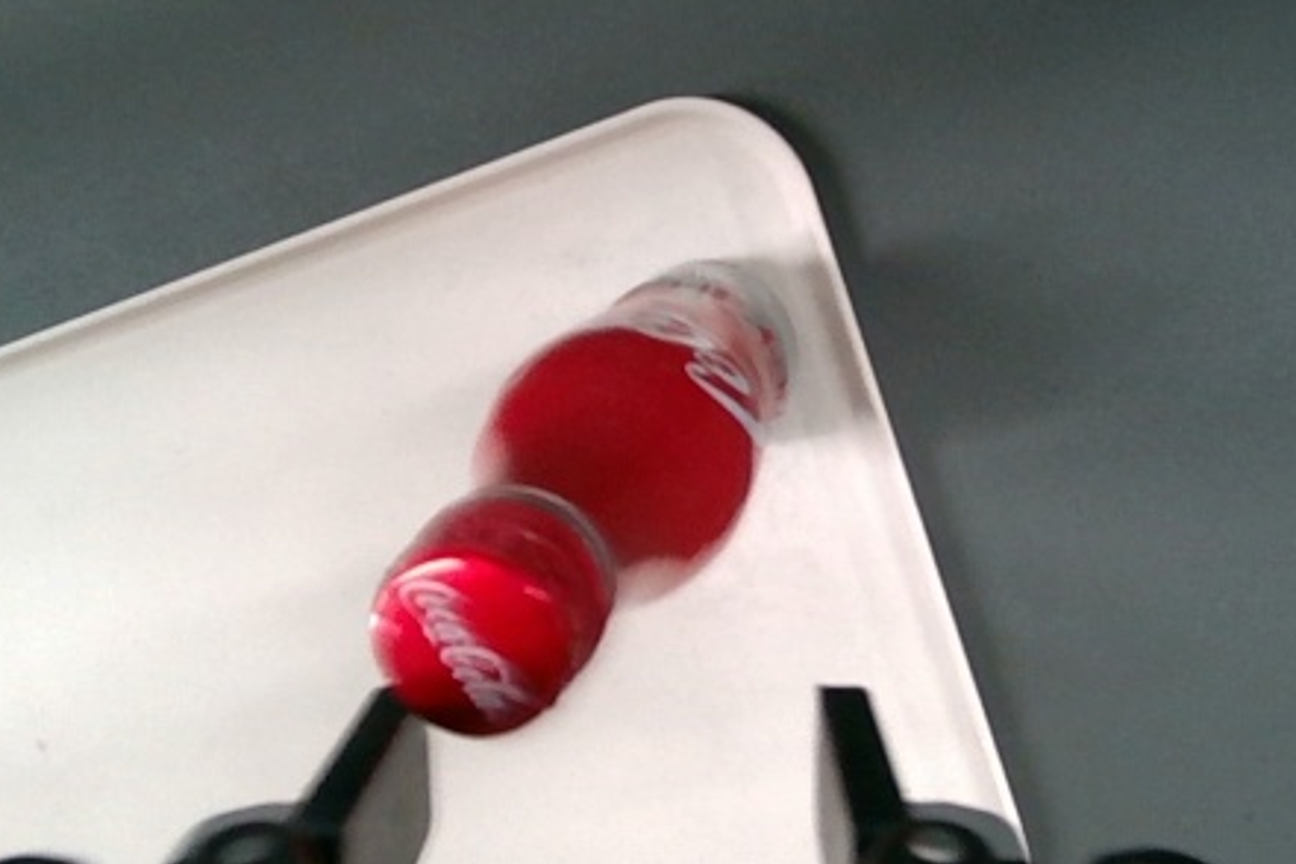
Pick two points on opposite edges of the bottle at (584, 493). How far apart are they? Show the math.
Physical size ≈ 4.4 cm
Edges: (497, 400), (666, 580)
Apparent size = sqrt((666 - 497)^2 + (580 - 400)^2) = 247 px
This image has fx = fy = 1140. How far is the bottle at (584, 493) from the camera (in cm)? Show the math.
Distance = focal length * physical size / apparent size = 1140 * 4.4 / 247 = 20.3 cm
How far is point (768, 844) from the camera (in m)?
0.339
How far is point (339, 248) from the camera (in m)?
0.320
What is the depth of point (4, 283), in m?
0.337
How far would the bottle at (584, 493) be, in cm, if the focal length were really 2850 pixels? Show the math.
Distance = focal length * physical size / apparent size = 2850 * 4.4 / 247 = 50.8 cm
